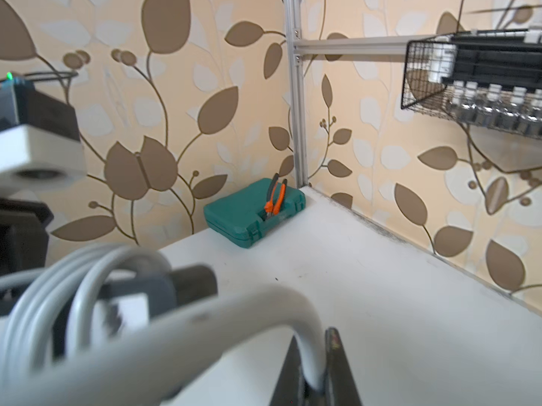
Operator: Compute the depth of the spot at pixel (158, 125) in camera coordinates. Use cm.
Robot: 67.2 centimeters
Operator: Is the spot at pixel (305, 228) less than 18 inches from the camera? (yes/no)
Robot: no
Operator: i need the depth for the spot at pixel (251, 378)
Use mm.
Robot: 403 millimeters
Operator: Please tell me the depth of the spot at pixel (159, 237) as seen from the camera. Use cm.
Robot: 77.1 centimeters
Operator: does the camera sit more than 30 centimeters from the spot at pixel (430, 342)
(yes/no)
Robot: yes
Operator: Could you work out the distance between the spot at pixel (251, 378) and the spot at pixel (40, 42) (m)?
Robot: 0.666 meters
